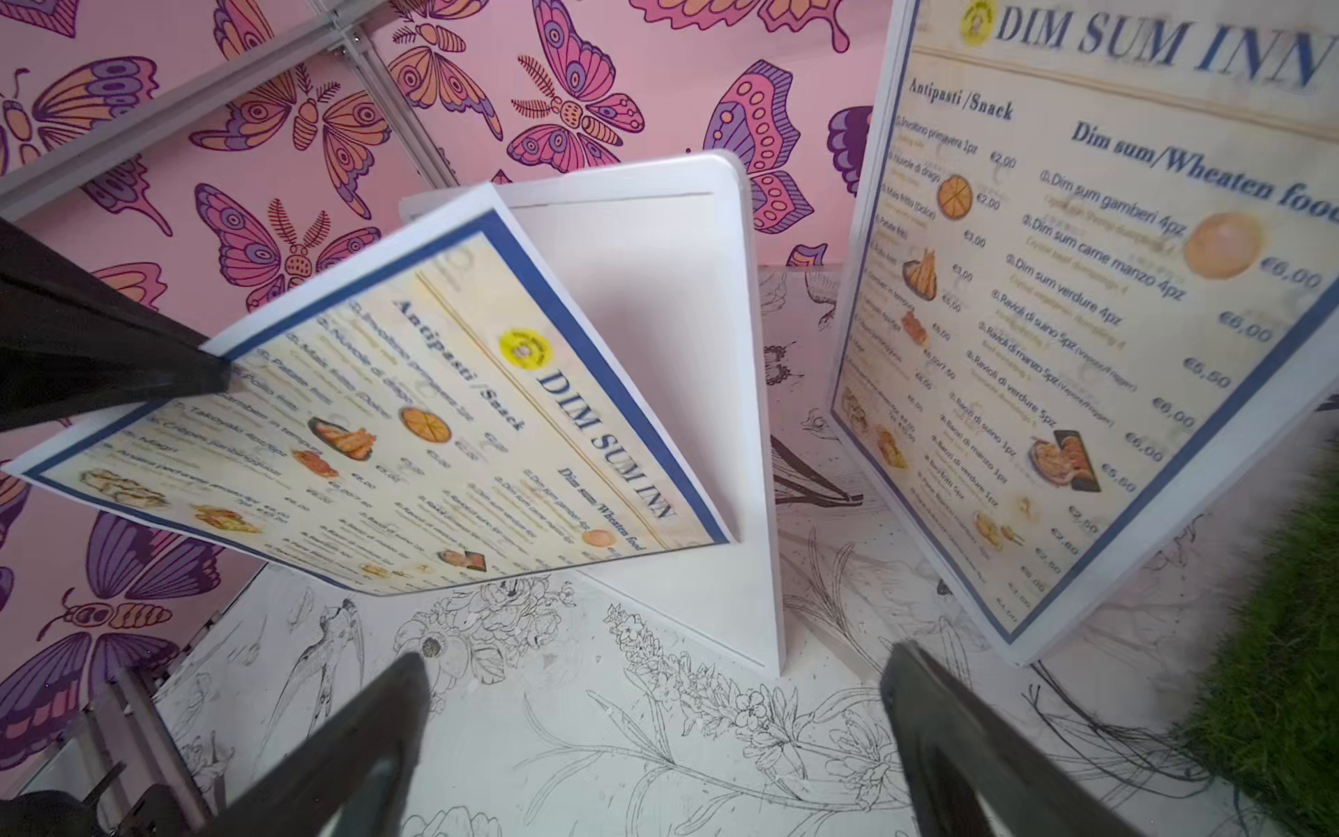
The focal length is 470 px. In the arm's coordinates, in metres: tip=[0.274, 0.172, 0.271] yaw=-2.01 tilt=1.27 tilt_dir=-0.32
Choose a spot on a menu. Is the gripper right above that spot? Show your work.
Menu: pixel (1095, 280)
Where the gripper would land: (822, 831)
Gap right in the image ≈ 0.164 m
Gap up in the image ≈ 0.138 m
Image right, in the arm's axes = (cos(yaw), sin(yaw)) = (cos(-2.01), sin(-2.01)) = (-0.425, -0.905)
Image up, in the arm's axes = (-sin(yaw), cos(yaw)) = (0.905, -0.425)
Move = gap right × image right + gap up × image up = 0.164 × (-0.425, -0.905) + 0.138 × (0.905, -0.425) = (0.055, -0.207) m
New position = tip + move = (0.274, 0.172) + (0.055, -0.207) = (0.329, -0.035) m
Length of the move = √(0.055² + (-0.207)²) = 0.214 m
Lined up (within 0.02 m)? 0.214 ≥ 0.02, so no
